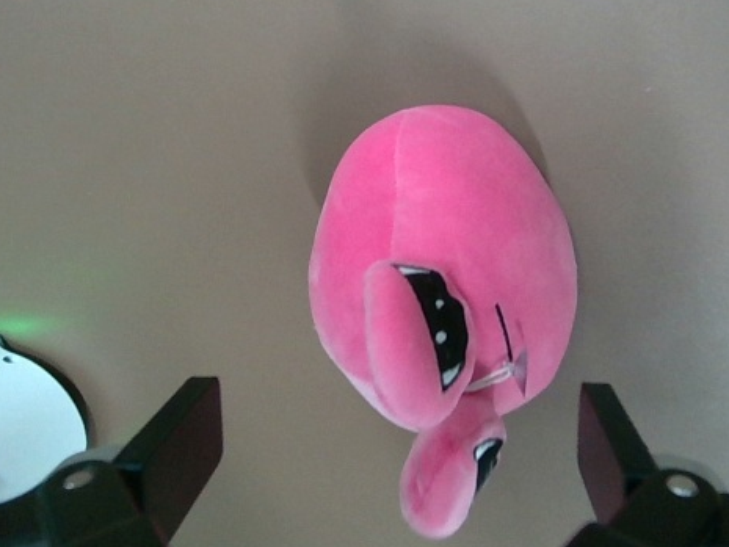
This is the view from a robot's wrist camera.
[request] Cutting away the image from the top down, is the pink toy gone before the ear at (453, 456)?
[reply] yes
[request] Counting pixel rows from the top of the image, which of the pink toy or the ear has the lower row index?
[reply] the pink toy
